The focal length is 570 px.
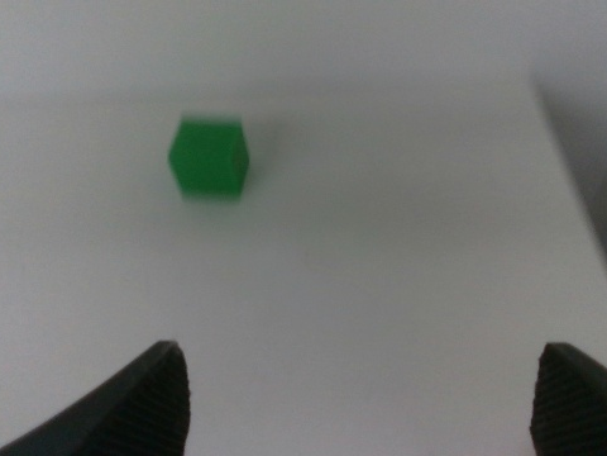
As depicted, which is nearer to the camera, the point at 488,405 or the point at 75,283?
the point at 488,405

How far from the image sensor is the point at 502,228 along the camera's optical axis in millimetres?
461

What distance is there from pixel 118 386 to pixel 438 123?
0.50m

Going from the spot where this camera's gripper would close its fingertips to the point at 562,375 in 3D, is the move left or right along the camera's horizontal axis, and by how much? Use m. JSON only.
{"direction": "right", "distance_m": 0.036}

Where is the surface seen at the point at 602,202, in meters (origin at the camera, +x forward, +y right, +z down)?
(0.720, 0.382, -0.033)

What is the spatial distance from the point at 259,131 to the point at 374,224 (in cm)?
16.2

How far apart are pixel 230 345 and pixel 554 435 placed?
1.072 feet

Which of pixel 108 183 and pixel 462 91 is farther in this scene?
pixel 462 91

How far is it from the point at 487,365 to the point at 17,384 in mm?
327

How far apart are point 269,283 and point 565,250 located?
234 millimetres

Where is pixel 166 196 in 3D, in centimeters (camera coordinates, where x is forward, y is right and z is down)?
(51.2, -12.1, -2.7)

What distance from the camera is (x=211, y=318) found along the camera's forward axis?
1.410 ft

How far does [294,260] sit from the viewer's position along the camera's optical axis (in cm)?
45.8

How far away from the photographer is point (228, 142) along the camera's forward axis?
0.48 m

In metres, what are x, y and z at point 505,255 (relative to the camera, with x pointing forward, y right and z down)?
(0.445, 0.159, 0.021)

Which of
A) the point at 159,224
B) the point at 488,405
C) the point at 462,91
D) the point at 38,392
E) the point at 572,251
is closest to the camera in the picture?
the point at 488,405

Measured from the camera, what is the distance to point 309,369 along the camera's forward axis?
0.40m

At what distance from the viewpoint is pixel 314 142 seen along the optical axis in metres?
0.54

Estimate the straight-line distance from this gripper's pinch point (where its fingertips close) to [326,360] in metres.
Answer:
0.29

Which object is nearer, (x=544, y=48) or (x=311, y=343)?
(x=311, y=343)

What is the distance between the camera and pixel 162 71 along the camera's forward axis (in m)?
0.58

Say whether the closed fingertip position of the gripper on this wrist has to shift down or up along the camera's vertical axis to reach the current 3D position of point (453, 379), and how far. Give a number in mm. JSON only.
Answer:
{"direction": "down", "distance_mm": 70}

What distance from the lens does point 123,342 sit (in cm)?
42.2

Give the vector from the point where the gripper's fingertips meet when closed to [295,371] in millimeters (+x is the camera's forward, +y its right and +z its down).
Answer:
(280, -17, 67)

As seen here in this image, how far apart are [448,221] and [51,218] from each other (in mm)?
340

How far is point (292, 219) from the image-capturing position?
1.591ft

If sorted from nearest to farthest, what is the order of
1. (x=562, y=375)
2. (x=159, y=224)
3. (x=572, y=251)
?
(x=562, y=375), (x=572, y=251), (x=159, y=224)
